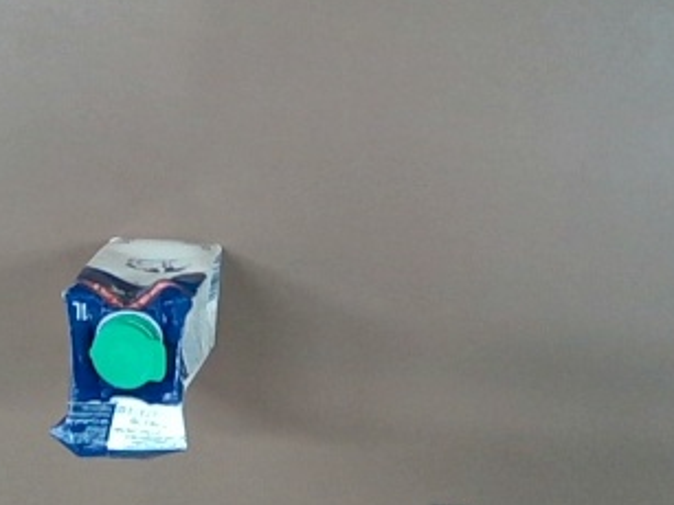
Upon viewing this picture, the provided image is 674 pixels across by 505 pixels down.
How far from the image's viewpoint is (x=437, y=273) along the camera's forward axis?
0.58m

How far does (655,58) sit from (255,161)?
10.59 inches

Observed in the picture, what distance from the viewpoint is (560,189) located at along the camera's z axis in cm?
58.2

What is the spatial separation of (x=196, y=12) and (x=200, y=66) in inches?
1.40

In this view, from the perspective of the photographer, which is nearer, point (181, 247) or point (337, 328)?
point (181, 247)

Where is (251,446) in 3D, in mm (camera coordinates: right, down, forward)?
(-61, 135, 593)

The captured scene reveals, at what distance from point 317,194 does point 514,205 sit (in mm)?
132

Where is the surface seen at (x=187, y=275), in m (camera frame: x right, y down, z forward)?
(-0.085, 0.013, 0.477)

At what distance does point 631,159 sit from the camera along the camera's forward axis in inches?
22.92

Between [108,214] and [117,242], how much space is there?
0.02 m

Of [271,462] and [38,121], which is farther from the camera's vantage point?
[271,462]

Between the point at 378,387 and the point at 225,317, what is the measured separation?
116mm

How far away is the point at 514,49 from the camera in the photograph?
564mm

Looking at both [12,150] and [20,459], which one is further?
[20,459]

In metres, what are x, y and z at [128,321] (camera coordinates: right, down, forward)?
(-0.101, 0.033, 0.404)

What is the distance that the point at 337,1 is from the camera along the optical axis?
549 millimetres

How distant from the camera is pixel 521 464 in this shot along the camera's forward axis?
0.61 meters

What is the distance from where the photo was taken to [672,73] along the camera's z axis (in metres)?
0.57

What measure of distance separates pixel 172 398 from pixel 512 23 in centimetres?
33.0

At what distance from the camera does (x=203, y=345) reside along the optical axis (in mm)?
519

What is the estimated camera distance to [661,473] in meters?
0.62
